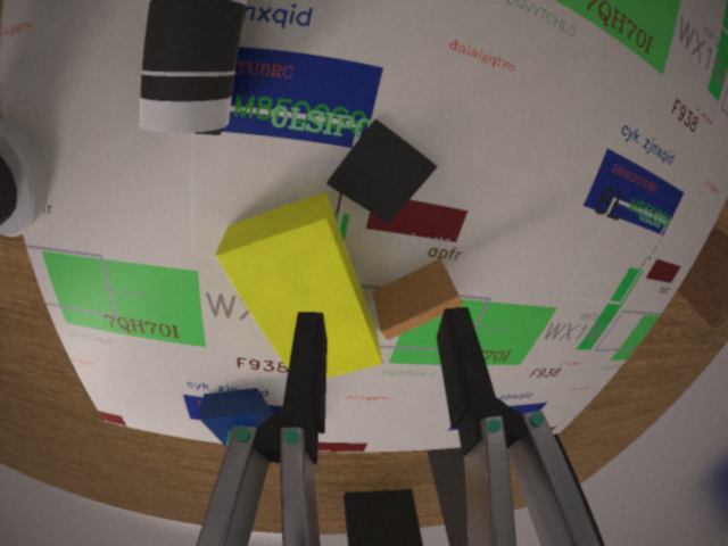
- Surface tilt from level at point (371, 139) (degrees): 1 deg
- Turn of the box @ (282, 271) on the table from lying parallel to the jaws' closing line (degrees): 75 deg
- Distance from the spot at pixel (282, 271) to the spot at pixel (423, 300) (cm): 9.4 centimetres
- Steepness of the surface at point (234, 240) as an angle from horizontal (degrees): 90 deg
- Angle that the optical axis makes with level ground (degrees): 54 deg
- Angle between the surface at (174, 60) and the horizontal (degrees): 4 deg
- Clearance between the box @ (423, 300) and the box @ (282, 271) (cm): 0.7 centimetres
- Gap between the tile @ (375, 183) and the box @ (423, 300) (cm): 4.6 centimetres
